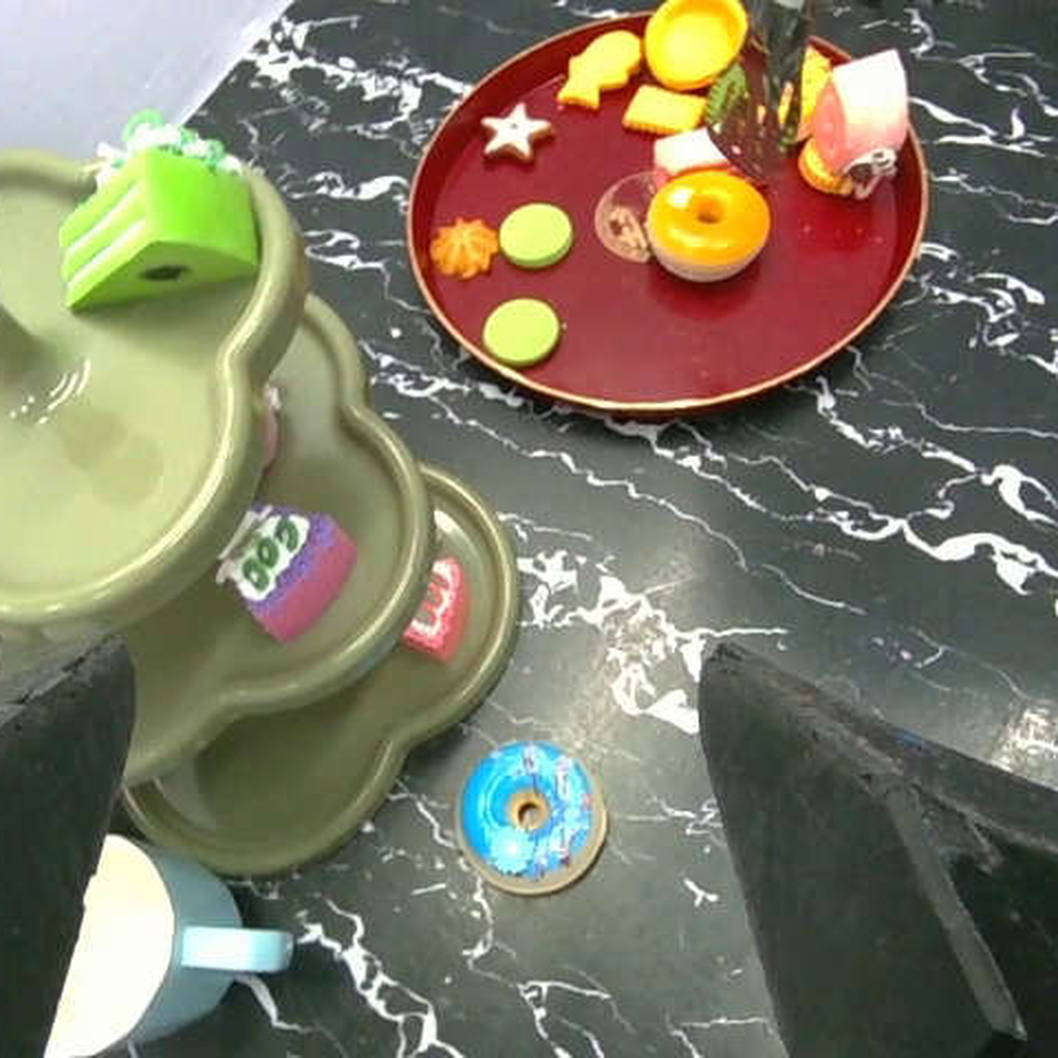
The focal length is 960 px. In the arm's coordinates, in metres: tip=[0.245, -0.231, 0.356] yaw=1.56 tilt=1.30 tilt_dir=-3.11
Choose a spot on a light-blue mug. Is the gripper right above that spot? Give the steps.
Light-blue mug: at (168, 946)
Spot straight below the gripper: (540, 855)
Gap right in the image: about -0.141 m
Gap up in the image: about -0.040 m
Image right, in the arm's axes = (cos(yaw), sin(yaw)) = (cos(1.56), sin(1.56)) = (0.011, 1.000)
Image up, in the arm's axes = (-sin(yaw), cos(yaw)) = (-1.000, 0.011)
Move = gap right * image right + gap up * image up = -0.141 * (0.011, 1.000) + (-0.040) * (-1.000, 0.011) = (0.038, -0.141) m
Goal = tip + move = (0.245, -0.231) + (0.038, -0.141) = (0.283, -0.372) m
Length of the move = sqrt(0.038^2 + (-0.141)^2) = 0.146 m
Lined up (within 0.02 m)? 0.146 >= 0.02, so no
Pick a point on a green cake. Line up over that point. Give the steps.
Green cake: at (155, 236)
Spot straight below the gripper: (540, 855)
Gap right in the image: about -0.090 m
Gap up in the image: about 0.149 m
Image right, in the arm's axes = (cos(yaw), sin(yaw)) = (cos(1.56), sin(1.56)) = (0.011, 1.000)
Image up, in the arm's axes = (-sin(yaw), cos(yaw)) = (-1.000, 0.011)
Move = gap right * image right + gap up * image up = -0.090 * (0.011, 1.000) + 0.149 * (-1.000, 0.011) = (-0.150, -0.088) m
Goal = tip + move = (0.245, -0.231) + (-0.150, -0.088) = (0.095, -0.319) m
Length of the move = sqrt((-0.150)^2 + (-0.088)^2) = 0.174 m
Lined up to begin with (within 0.02 m)? 0.174 >= 0.02, so no
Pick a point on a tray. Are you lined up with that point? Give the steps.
Tray: at (675, 347)
Spot straight below the gripper: (540, 855)
Gap right in the image: about 0.090 m
Gap up in the image: about 0.280 m
Image right, in the arm's axes = (cos(yaw), sin(yaw)) = (cos(1.56), sin(1.56)) = (0.011, 1.000)
Image up, in the arm's axes = (-sin(yaw), cos(yaw)) = (-1.000, 0.011)
Move = gap right * image right + gap up * image up = 0.090 * (0.011, 1.000) + 0.280 * (-1.000, 0.011) = (-0.279, 0.093) m
Goal = tip + move = (0.245, -0.231) + (-0.279, 0.093) = (-0.034, -0.138) m
Length of the move = sqrt((-0.279)^2 + 0.093^2) = 0.294 m
Lined up (within 0.02 m)? 0.294 >= 0.02, so no
